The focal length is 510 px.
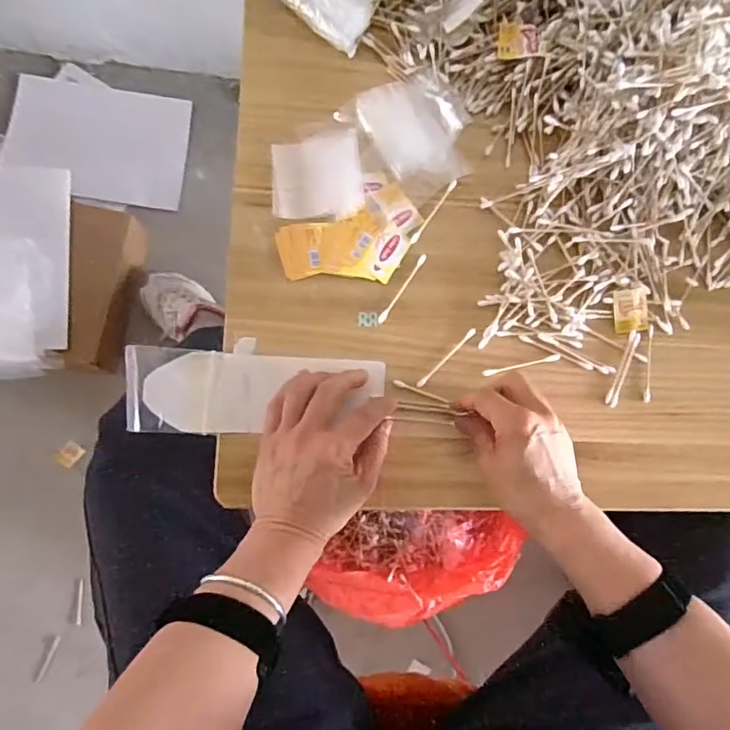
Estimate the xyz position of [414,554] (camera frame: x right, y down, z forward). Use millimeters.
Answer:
(83, 315, 811)

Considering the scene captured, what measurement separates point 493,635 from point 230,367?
0.795m

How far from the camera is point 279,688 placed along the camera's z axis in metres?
0.407

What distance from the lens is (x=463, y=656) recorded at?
3.019 feet

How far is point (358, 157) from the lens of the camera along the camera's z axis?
473 millimetres

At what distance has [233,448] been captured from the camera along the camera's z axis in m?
0.428

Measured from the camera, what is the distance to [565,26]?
0.496 metres

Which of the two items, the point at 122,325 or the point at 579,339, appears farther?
the point at 122,325

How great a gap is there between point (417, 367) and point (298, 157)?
0.213 m

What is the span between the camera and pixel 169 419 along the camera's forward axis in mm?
425

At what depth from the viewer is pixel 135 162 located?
114.2cm

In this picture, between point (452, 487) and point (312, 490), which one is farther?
point (452, 487)

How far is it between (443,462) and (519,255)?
0.668ft

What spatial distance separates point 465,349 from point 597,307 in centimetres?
13.8

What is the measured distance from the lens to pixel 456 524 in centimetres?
84.6

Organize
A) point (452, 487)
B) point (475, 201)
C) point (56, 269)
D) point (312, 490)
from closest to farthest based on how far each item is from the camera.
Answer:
point (312, 490) < point (452, 487) < point (475, 201) < point (56, 269)

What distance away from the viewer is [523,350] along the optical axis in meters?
0.462

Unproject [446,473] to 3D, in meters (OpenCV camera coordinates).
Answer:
(0.071, 0.096, 0.430)

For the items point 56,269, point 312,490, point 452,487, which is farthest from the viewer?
point 56,269

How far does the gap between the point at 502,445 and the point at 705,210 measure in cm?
34.5

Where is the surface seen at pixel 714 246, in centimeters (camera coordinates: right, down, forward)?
(36.0, -12.1, 50.3)

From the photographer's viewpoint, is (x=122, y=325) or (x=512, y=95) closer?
(x=512, y=95)

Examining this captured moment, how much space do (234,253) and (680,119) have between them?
0.404 metres
